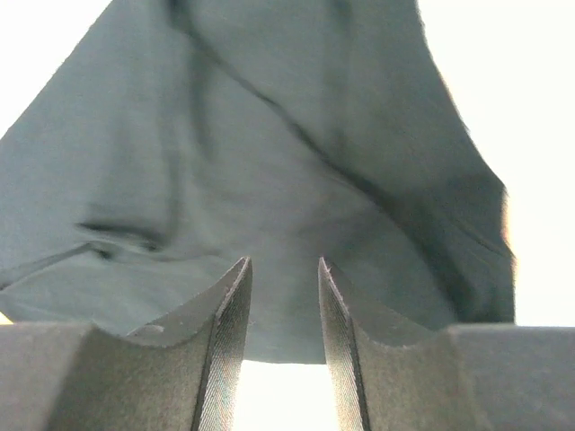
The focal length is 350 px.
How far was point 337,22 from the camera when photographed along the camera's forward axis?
15.5 cm

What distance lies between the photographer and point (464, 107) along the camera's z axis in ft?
0.453

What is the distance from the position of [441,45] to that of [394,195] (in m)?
0.063

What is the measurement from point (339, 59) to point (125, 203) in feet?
0.702

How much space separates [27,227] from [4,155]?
3.46 inches

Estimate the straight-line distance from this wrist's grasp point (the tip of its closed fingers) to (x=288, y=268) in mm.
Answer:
68

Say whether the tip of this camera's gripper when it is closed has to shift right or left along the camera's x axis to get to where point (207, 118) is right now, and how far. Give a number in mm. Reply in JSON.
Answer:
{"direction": "left", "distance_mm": 48}

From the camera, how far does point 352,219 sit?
17.9 centimetres

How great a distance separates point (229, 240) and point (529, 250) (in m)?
0.167

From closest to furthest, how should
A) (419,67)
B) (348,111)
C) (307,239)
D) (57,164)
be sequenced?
1. (419,67)
2. (348,111)
3. (307,239)
4. (57,164)

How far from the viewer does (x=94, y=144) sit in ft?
0.959

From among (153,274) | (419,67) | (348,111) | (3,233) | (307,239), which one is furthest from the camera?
(3,233)

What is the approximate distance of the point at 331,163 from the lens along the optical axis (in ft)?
0.574

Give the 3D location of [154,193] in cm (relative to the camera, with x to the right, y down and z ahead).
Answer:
(-10.1, -2.0, 26.7)

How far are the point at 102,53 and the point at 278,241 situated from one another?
188mm

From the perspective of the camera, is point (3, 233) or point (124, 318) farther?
point (3, 233)

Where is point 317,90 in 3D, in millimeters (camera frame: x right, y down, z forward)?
(14, -63, 170)

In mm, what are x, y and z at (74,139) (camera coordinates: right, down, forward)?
(-189, -71, 309)

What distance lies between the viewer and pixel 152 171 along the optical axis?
26.0 cm

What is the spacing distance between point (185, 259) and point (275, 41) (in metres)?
0.169

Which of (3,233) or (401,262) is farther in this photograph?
(3,233)

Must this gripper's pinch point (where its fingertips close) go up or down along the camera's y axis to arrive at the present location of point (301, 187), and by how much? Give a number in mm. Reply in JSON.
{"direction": "up", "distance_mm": 37}

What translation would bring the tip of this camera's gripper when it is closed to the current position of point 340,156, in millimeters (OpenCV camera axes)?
(27, -50, 22)

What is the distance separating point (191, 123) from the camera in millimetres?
223

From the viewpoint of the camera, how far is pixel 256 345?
0.255 m

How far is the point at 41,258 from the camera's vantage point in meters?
0.433

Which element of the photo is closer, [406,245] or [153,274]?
[406,245]
